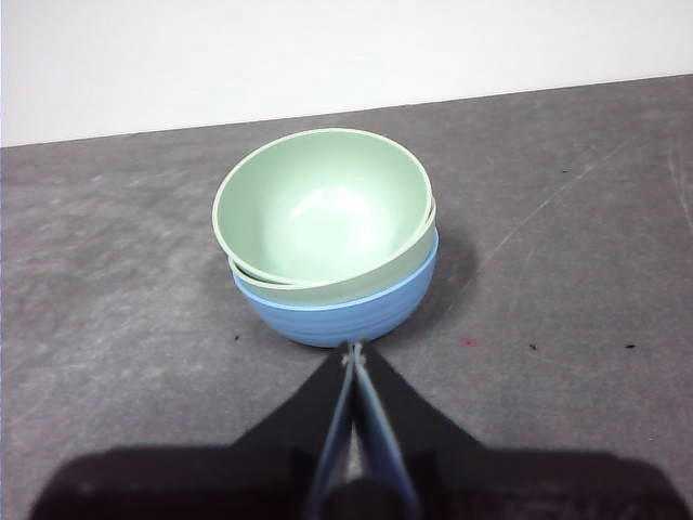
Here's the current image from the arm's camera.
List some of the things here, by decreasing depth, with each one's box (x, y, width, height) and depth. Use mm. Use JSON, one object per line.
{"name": "light green bowl", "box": [212, 129, 220, 155], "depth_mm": 360}
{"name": "blue bowl", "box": [234, 231, 205, 117], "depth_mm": 278}
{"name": "light green bowl", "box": [228, 200, 208, 106], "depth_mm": 265}

